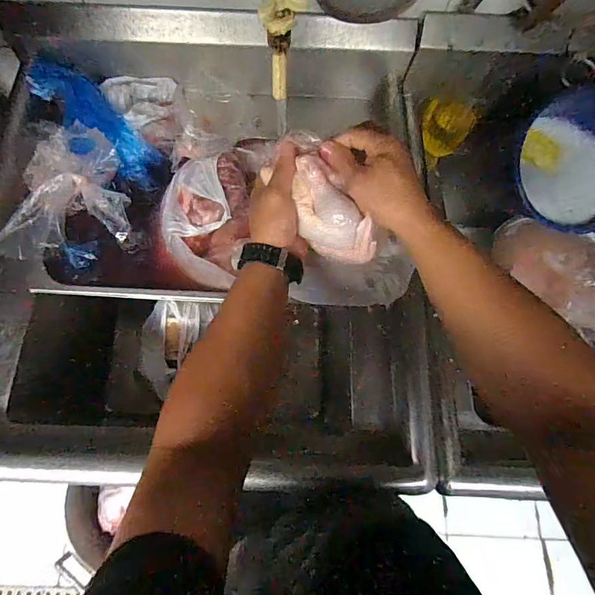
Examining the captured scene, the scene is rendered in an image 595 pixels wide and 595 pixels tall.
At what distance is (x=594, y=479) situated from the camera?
31.8cm

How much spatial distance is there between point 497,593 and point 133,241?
144.1cm

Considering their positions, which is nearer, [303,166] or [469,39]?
[303,166]

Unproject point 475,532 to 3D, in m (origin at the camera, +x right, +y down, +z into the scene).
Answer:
(0.537, 0.707, 1.328)

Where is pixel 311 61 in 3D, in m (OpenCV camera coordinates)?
(0.025, -0.466, 0.728)

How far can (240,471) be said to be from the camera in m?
0.397

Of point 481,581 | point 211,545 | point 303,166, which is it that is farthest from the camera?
point 481,581

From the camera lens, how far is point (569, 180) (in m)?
0.700

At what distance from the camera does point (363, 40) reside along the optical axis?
627 millimetres

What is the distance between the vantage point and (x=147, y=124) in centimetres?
63.9

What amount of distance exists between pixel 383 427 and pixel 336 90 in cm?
62.1

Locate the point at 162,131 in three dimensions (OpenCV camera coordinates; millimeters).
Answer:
(-245, -299, 662)

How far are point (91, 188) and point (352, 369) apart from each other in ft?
1.654

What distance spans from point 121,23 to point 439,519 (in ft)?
5.206

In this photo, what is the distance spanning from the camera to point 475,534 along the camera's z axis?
1327 millimetres

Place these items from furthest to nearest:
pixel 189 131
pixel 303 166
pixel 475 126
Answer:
pixel 475 126, pixel 189 131, pixel 303 166

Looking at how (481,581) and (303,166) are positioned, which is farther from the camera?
(481,581)

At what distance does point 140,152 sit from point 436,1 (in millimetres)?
542

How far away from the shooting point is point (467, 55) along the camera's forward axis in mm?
669

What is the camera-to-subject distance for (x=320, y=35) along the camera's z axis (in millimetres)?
619

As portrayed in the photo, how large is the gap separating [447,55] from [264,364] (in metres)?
0.635

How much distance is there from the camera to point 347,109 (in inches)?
30.14
